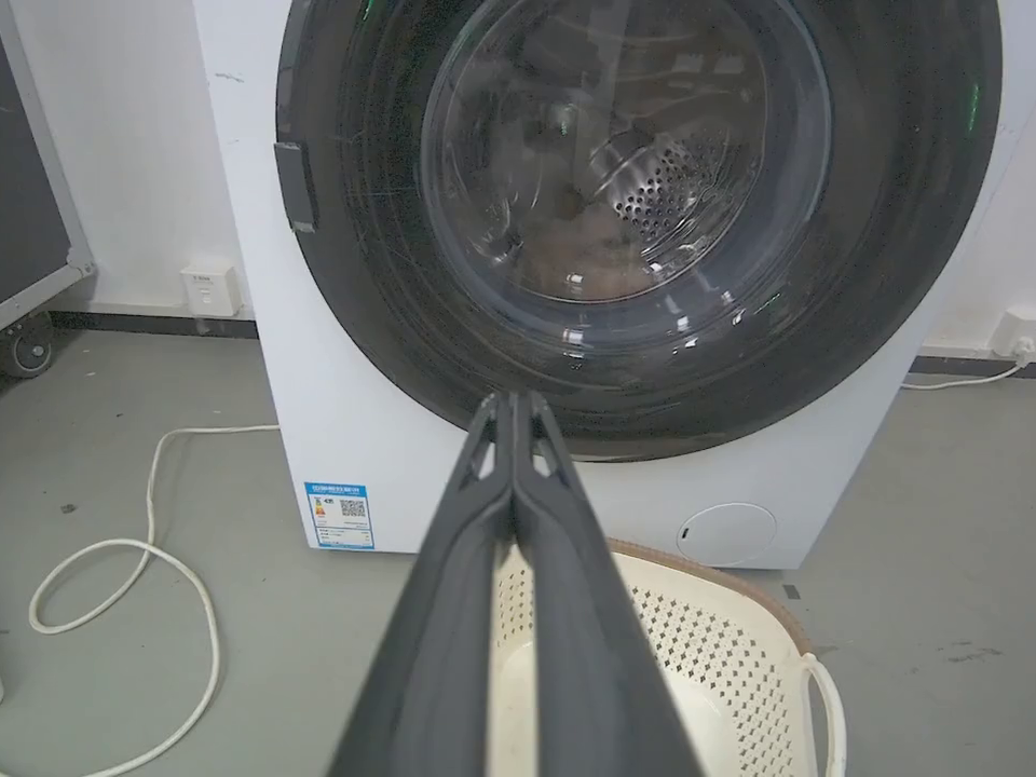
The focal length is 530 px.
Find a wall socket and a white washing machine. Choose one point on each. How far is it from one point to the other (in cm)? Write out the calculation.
Wall socket: pixel (1025, 322), depth ~ 104.0 cm
White washing machine: pixel (617, 203), depth ~ 45.5 cm
Offset in the image plane ~ 94.8 cm
Depth offset = 104.0 - 45.5 = 58.5 cm
Distance = sqrt(offset in the image plane**2 + depth offset**2) = sqrt(94.8**2 + 58.5**2) = 111.4 cm
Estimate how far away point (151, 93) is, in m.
0.877
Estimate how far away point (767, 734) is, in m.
0.455
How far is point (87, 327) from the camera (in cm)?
113.2
